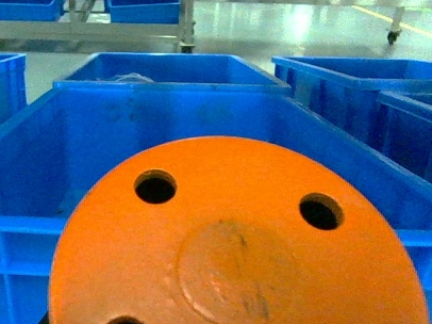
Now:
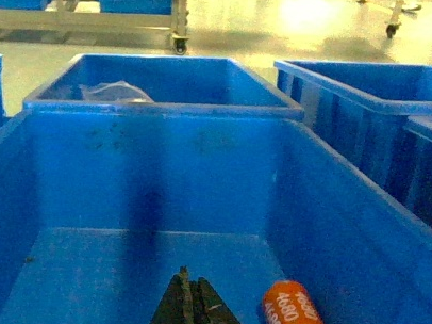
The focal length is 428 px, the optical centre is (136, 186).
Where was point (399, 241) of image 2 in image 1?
[350, 160]
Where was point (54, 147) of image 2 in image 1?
[80, 119]
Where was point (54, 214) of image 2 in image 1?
[79, 178]
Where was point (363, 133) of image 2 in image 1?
[345, 109]
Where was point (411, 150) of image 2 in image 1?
[384, 119]
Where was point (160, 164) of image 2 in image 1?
[168, 133]
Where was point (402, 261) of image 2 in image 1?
[352, 174]
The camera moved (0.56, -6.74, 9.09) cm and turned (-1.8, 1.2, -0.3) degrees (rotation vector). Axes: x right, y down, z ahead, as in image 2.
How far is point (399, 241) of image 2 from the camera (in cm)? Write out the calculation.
Same point in image 1: (350, 160)
Lens distortion: small
Corrected for the turn = (350, 160) rotated by (1.8, -1.2, 0.3) degrees = (340, 148)
Shift in y = 148 - 241 = -93 px
Pixels from centre = 148 - 186 = -38 px
Depth = (focal length * move down - pixels from centre * move ahead) / shift = (428 * (-6.74) - (-38) * 9.09) / (-93) = (-2884.72 - (-345.42)) / (-93) = -2539.3 / (-93) = 27.3 cm
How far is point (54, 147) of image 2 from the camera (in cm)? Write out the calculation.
Same point in image 1: (80, 119)
Lens distortion: small
Corrected for the turn = (80, 119) rotated by (1.8, -1.2, 0.3) degrees = (71, 105)
Shift in y = 105 - 147 = -42 px
Pixels from centre = 105 - 186 = -81 px
Depth = (focal length * move down - pixels from centre * move ahead) / shift = (428 * (-6.74) - (-81) * 9.09) / (-42) = (-2884.72 - (-736.29)) / (-42) = -2148.43 / (-42) = 51.2 cm
